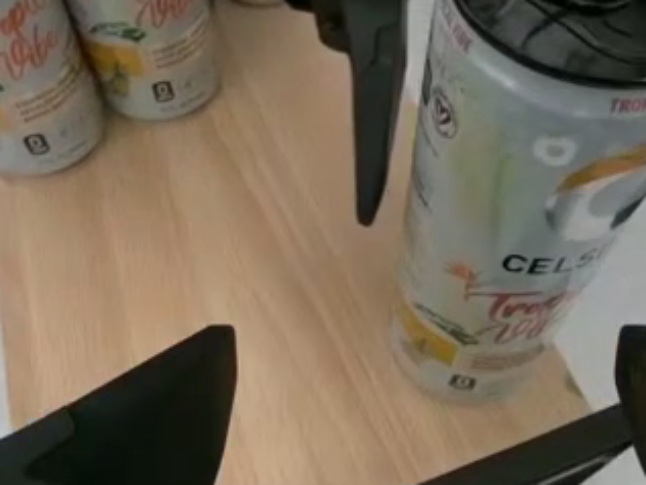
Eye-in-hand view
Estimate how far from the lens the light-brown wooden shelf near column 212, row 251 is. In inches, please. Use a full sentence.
From the viewpoint of this photo, the light-brown wooden shelf near column 212, row 251 is 11in away.

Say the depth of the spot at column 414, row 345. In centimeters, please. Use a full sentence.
The estimated depth of the spot at column 414, row 345 from the camera is 21cm.

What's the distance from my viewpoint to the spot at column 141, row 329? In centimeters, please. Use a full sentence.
The estimated depth of the spot at column 141, row 329 from the camera is 26cm.

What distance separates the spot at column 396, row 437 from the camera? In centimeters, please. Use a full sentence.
The depth of the spot at column 396, row 437 is 23cm.

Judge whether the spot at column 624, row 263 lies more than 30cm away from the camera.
yes

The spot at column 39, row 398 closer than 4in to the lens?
no

